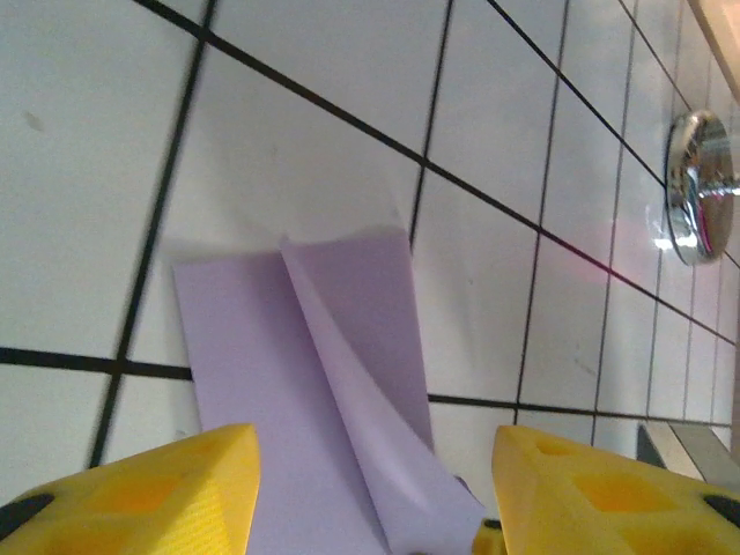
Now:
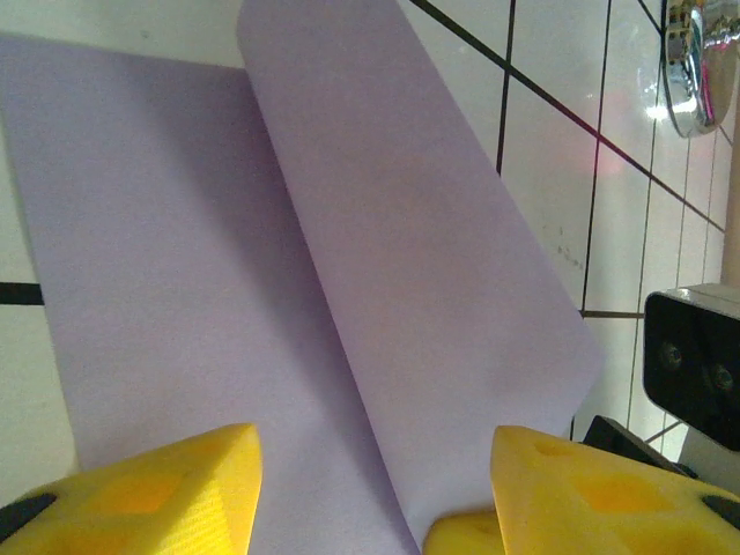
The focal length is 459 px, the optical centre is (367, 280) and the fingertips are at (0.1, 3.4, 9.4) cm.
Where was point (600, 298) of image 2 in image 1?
[611, 401]
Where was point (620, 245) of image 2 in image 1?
[629, 355]
